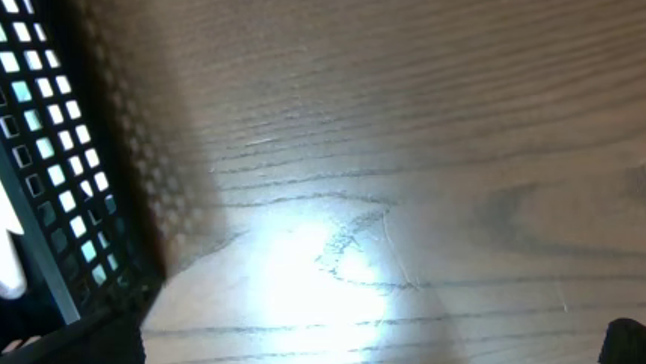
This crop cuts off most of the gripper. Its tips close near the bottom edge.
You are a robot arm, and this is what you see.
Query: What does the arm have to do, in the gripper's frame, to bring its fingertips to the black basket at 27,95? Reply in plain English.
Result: 14.0 centimeters left, 1.7 centimeters up and 12.1 centimeters forward to reach the black basket at 27,95.
